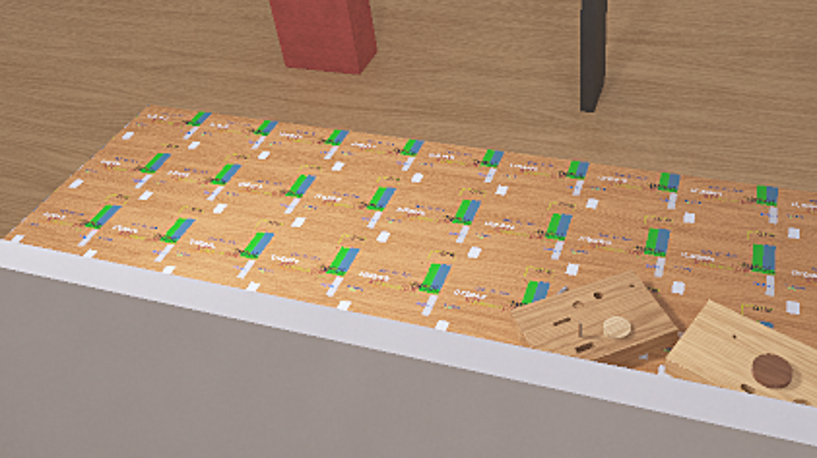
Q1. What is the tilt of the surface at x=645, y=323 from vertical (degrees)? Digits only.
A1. 90

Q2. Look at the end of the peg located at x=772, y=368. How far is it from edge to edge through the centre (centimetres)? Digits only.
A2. 5

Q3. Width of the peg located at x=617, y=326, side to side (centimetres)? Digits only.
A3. 4

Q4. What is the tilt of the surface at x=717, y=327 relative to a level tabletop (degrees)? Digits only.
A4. 0

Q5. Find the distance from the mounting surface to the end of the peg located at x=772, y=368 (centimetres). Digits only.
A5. 1

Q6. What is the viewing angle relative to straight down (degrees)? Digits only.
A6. 48

